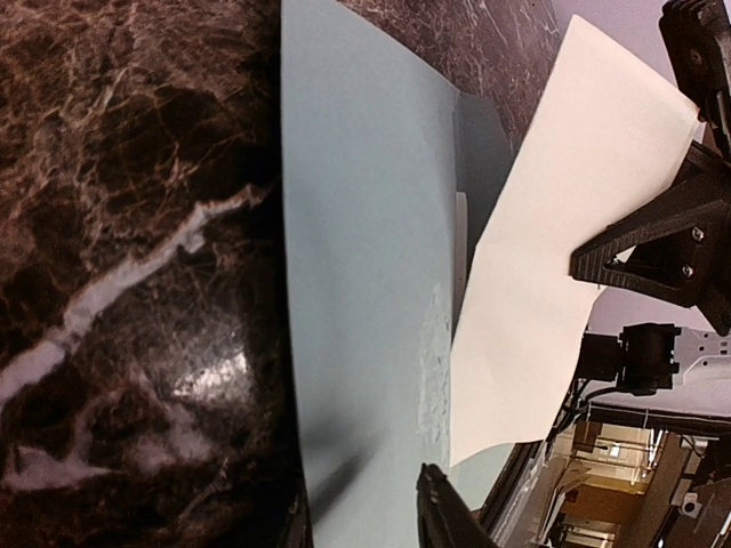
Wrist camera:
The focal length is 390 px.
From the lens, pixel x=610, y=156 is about five inches away.
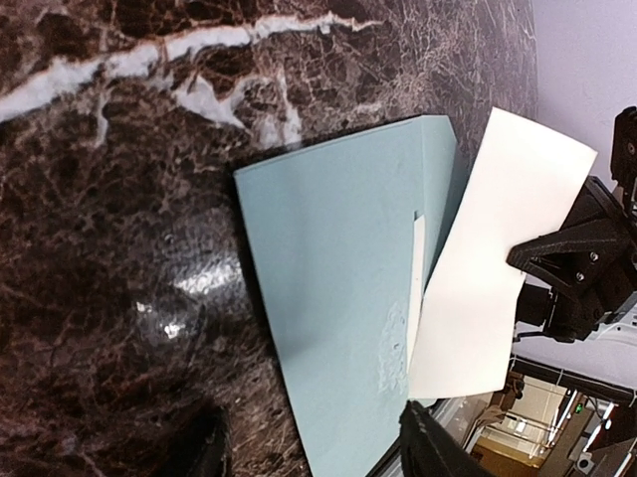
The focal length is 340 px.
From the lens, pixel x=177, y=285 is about three inches away.
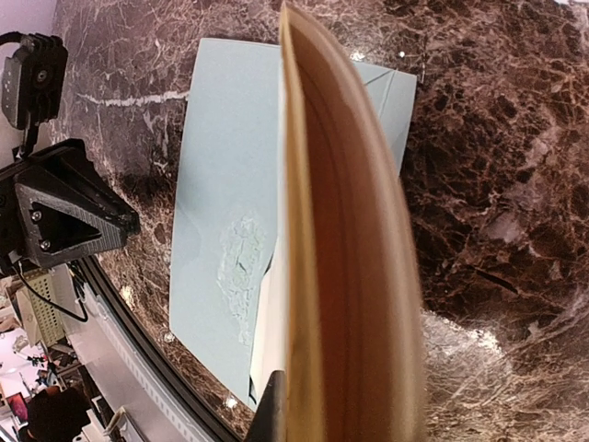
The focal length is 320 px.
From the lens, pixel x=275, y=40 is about five inches away.
